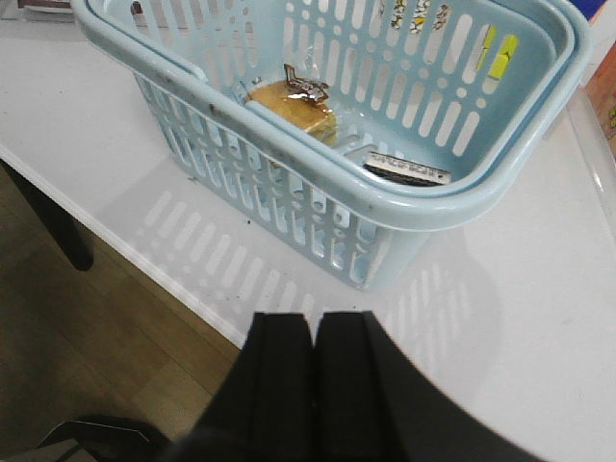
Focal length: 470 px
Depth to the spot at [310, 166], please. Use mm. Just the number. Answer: 247
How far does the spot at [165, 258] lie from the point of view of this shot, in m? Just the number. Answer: 0.42
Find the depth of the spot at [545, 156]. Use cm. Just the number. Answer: 50
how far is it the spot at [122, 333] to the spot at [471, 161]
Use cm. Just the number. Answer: 103
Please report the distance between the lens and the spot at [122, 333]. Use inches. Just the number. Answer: 47
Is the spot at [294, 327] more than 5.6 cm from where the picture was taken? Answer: yes
